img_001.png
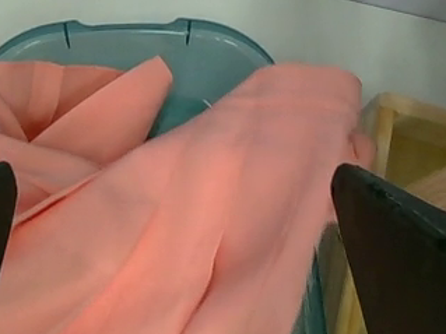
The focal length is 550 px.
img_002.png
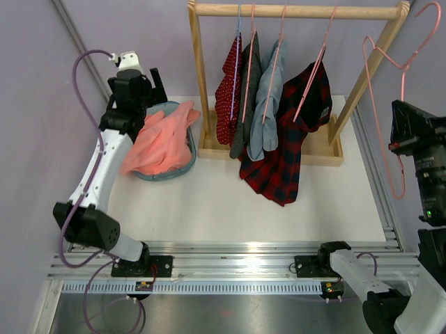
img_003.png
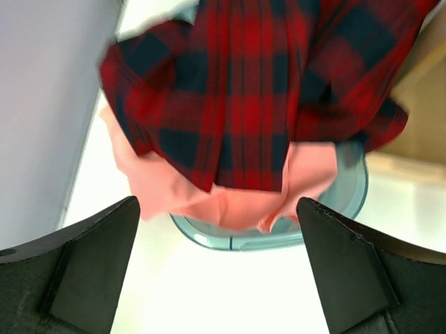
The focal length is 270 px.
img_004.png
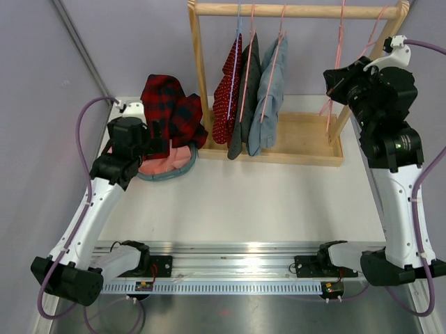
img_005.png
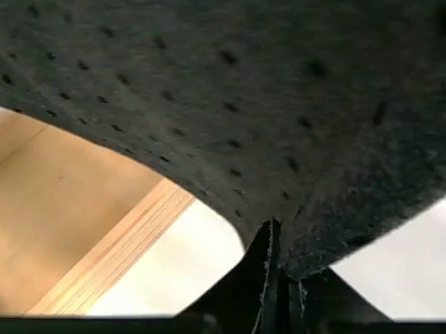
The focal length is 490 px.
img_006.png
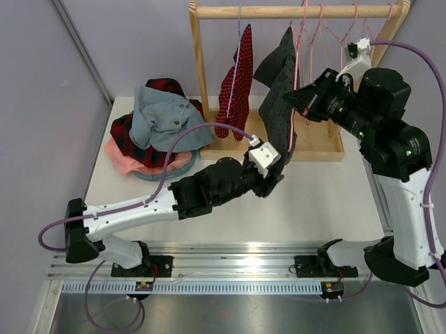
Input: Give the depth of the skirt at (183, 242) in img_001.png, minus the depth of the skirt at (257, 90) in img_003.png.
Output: 3.9 inches
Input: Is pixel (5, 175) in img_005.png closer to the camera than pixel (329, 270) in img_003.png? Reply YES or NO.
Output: NO
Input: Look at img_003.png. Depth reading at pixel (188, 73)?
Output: 10.8 inches
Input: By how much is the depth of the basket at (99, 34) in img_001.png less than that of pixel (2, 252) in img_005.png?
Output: 3.8 inches
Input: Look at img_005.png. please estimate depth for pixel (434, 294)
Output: 17.7 inches
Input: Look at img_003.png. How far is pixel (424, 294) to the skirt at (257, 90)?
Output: 9.8 inches
